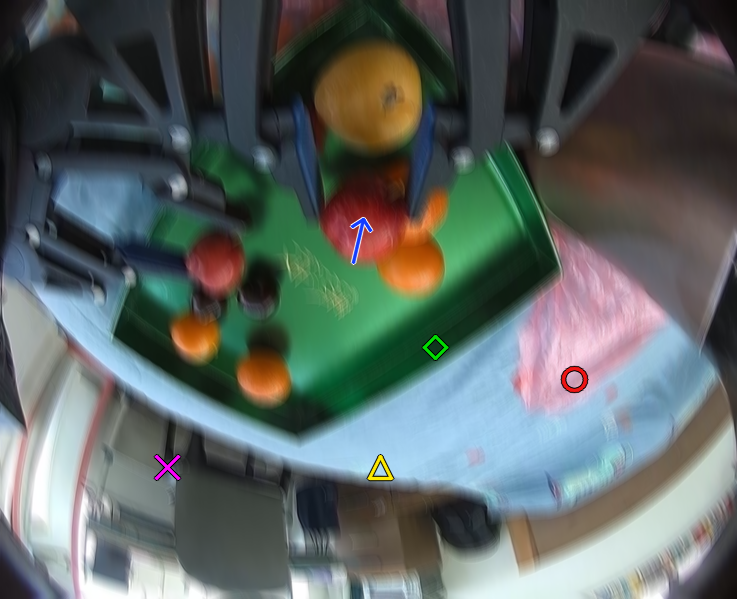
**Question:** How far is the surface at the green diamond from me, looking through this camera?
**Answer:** Approximately 0.232 meters

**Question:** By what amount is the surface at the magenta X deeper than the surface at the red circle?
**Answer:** Approximately 0.401 meters

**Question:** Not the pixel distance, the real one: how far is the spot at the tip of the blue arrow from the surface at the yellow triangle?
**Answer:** Approximately 0.508 meters

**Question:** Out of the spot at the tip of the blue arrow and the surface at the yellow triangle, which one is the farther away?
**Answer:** The surface at the yellow triangle

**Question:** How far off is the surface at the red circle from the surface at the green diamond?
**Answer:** Approximately 0.306 meters

